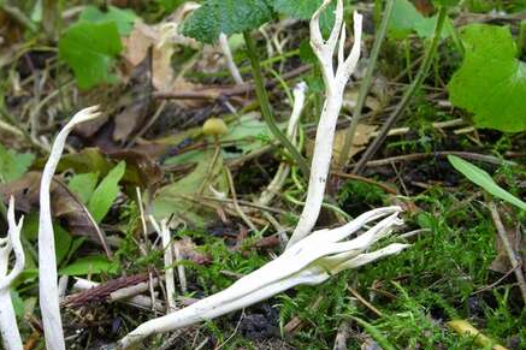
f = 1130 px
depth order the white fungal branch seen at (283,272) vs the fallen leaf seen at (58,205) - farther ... The fallen leaf.
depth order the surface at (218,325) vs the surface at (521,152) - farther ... The surface at (521,152).
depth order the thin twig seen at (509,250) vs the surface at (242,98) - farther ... The surface at (242,98).
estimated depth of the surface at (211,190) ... 33.0 centimetres.
